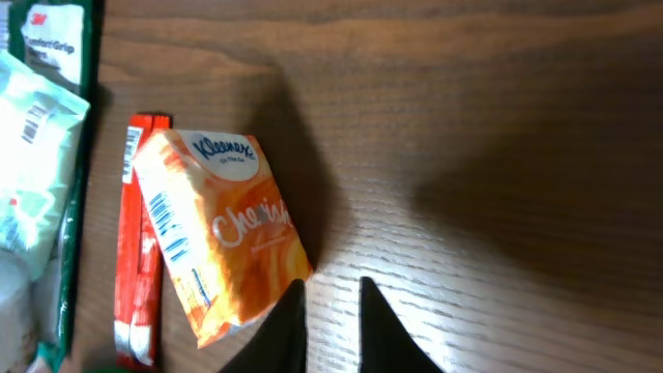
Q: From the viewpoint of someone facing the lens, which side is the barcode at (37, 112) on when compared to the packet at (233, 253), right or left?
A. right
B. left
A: A. right
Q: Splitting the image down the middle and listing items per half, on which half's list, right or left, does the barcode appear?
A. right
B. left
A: B. left
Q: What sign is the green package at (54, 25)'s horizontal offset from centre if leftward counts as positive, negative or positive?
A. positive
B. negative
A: A. positive
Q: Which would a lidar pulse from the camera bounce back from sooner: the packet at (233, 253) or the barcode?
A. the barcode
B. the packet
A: B. the packet
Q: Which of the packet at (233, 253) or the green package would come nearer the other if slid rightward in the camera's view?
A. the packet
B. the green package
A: B. the green package
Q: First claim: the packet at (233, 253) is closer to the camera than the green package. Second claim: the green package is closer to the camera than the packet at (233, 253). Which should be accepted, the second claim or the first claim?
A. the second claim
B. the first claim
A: B. the first claim
